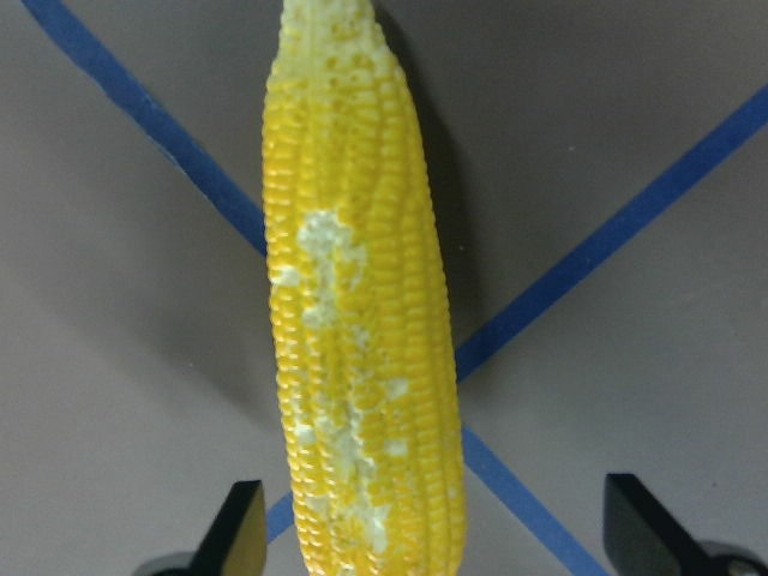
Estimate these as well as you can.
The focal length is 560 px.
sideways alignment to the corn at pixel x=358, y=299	Left 1.9 cm
